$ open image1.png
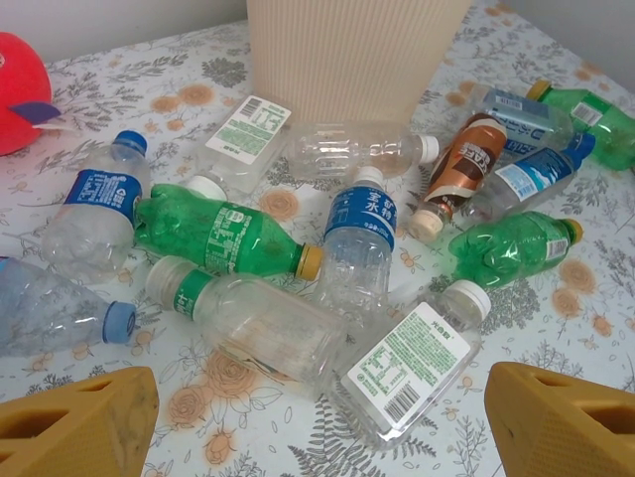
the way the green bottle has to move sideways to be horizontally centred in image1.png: left.
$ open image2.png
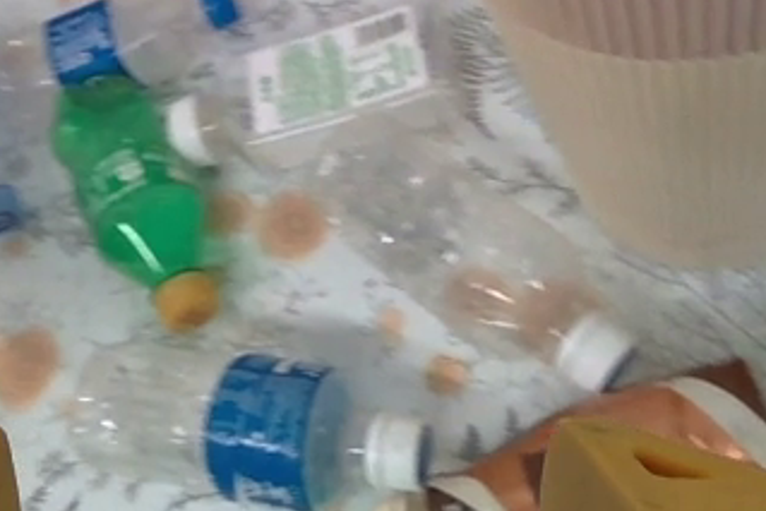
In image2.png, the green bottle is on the left.
